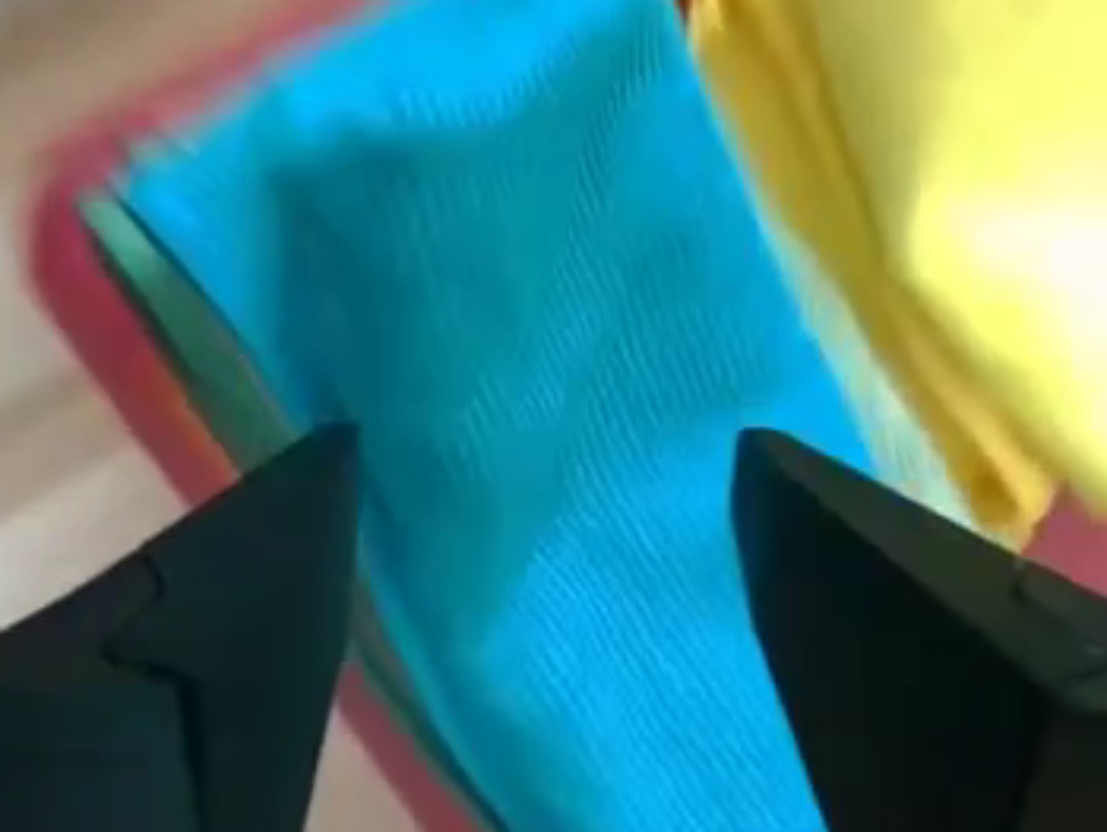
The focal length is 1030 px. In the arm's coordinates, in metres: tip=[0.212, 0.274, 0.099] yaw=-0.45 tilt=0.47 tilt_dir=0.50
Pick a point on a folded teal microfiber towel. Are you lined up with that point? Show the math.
Folded teal microfiber towel: pixel (466, 324)
Where the gripper would land: (455, 436)
Offset right in the picture ≈ 0.001 m
Offset up in the picture ≈ 0.016 m
Picture right, in the arm's axes = (cos(yaw), sin(yaw)) = (cos(-0.45), sin(-0.45)) = (0.900, -0.435)
Picture up, in the arm's axes = (-sin(yaw), cos(yaw)) = (0.435, 0.900)
Move = offset right × picture right + offset up × picture up = 0.001 × (0.900, -0.435) + 0.016 × (0.435, 0.900) = (0.008, 0.014) m
Goal = tip + move = (0.212, 0.274) + (0.008, 0.014) = (0.220, 0.288) m
Distance to move = √(0.008² + 0.014²) = 0.016 m
Lined up (within 0.02 m)? 0.016 < 0.02, so yes
